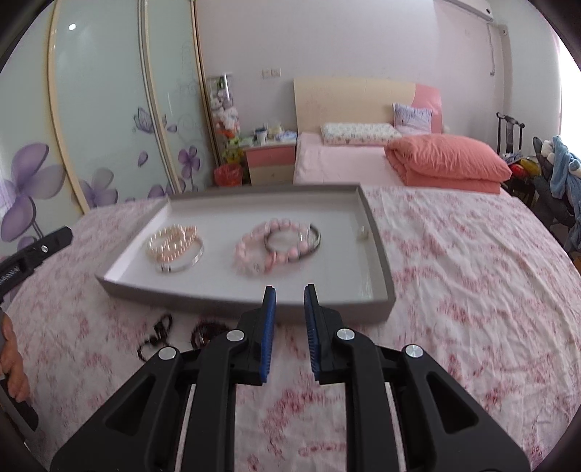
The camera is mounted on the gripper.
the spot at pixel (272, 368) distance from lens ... 15.0 centimeters
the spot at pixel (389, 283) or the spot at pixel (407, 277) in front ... The spot at pixel (389, 283)
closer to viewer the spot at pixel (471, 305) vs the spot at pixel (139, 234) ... The spot at pixel (471, 305)
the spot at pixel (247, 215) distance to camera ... 32.7 centimeters
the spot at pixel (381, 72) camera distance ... 159.0 centimeters
